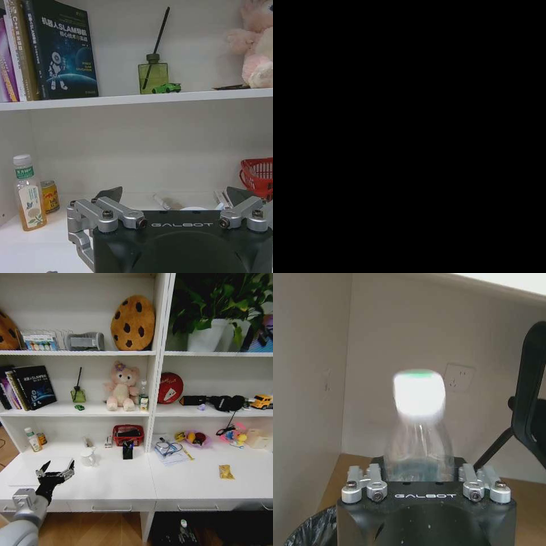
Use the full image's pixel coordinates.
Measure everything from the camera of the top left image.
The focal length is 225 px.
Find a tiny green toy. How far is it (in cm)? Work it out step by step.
Location: (166, 87)
Edges: (152, 88), (181, 87)
Size in the image = √((181 - 152)² + (88 - 87)²) = 29 px
Physical size ≈ 6.7 cm
Depth = focal length × physical size / size in the image = 225 × 6.7 / 29 = 52.0 cm
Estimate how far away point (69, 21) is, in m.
0.590
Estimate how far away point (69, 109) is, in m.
0.717
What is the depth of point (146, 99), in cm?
42.4
